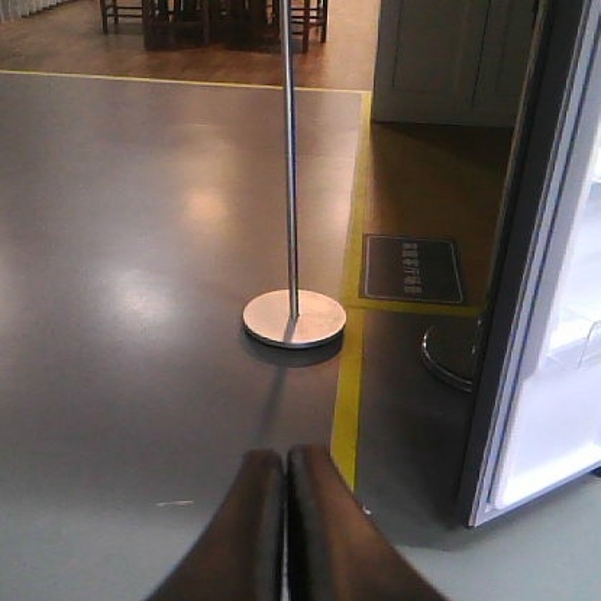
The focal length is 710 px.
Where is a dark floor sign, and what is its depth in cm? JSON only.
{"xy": [404, 268], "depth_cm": 216.8}
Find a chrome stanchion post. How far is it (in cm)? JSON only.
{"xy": [291, 317], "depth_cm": 185.1}
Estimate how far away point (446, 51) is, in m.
3.390
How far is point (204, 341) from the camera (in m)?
1.812
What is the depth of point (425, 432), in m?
1.512
